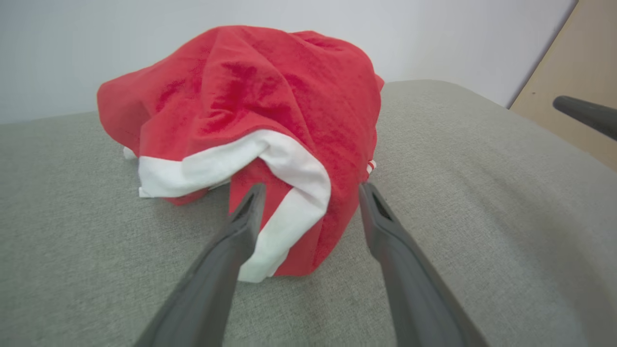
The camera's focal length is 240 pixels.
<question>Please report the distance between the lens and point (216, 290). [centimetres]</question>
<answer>around 6.2 centimetres</answer>
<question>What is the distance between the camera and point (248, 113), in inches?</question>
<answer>around 5.3 inches</answer>
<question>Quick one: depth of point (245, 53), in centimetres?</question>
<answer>around 13.5 centimetres</answer>
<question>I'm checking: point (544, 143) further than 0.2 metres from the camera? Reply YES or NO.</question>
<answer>YES</answer>
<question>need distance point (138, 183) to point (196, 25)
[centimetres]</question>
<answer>around 34.2 centimetres</answer>
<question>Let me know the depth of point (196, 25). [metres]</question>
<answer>around 0.402 metres</answer>
